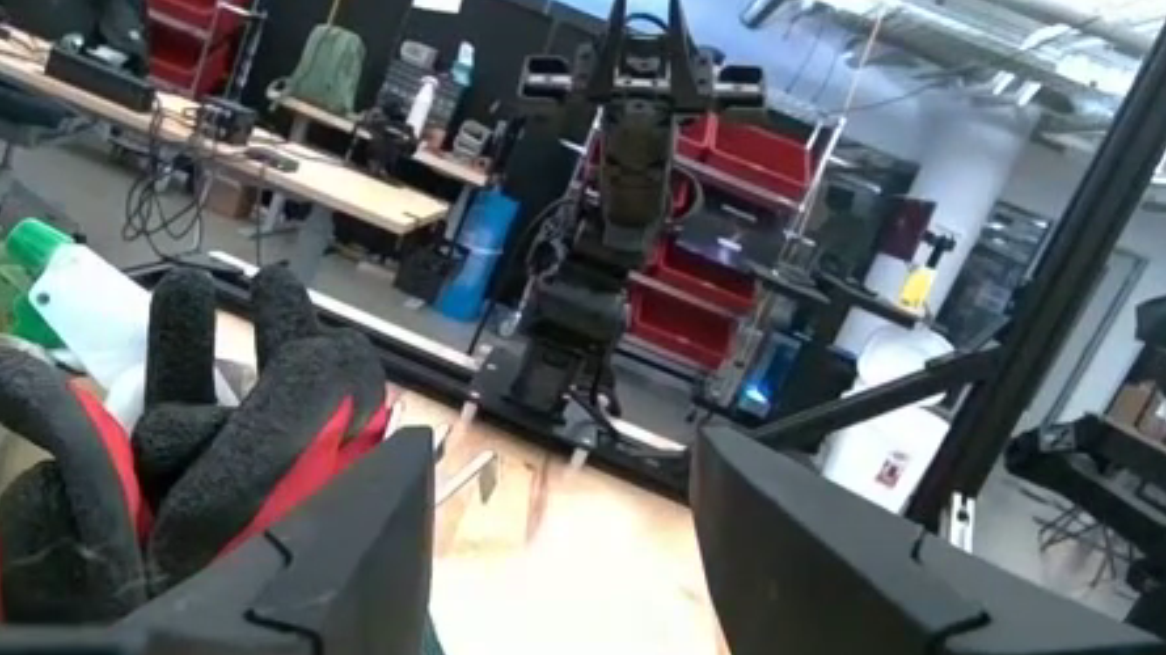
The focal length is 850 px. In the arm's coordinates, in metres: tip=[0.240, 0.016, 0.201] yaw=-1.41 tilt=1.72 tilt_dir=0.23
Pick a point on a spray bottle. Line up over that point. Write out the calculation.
Spray bottle: pixel (95, 305)
Going straight down, the gripper lands: below the image
Gap right in the image ≈ -0.119 m
Gap up in the image ≈ 0.148 m
Image right, in the arm's axes = (cos(yaw), sin(yaw)) = (cos(-1.41), sin(-1.41)) = (0.160, -0.987)
Image up, in the arm's axes = (-sin(yaw), cos(yaw)) = (0.987, 0.160)
Move = gap right · image right + gap up · image up = -0.119 · (0.160, -0.987) + 0.148 · (0.987, 0.160) = (0.127, 0.141) m
Goal = tip + move = (0.240, 0.016) + (0.127, 0.141) = (0.367, 0.157) m
Length of the move = √(0.127² + 0.141²) = 0.190 m
Lined up to begin with (within 0.02 m)? 0.190 ≥ 0.02, so no
